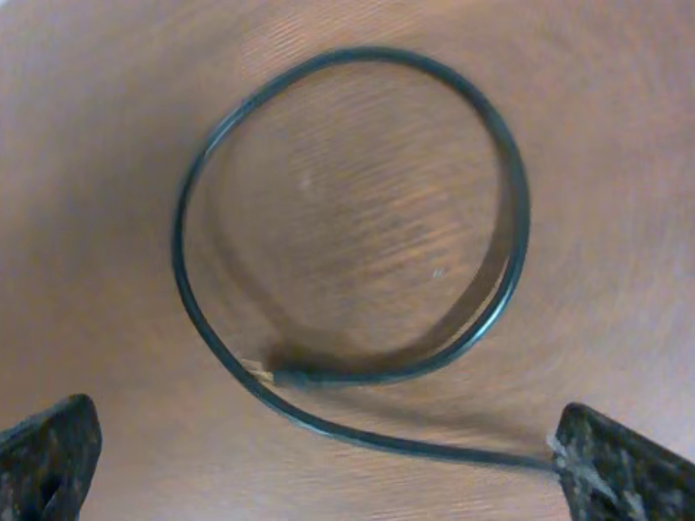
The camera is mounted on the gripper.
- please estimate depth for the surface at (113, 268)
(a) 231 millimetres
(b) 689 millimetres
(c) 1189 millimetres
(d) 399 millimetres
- (a)
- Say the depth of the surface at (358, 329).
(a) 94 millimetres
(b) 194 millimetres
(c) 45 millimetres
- (b)
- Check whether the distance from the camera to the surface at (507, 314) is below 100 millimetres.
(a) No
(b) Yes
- (a)
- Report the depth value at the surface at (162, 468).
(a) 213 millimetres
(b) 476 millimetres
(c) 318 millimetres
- (a)
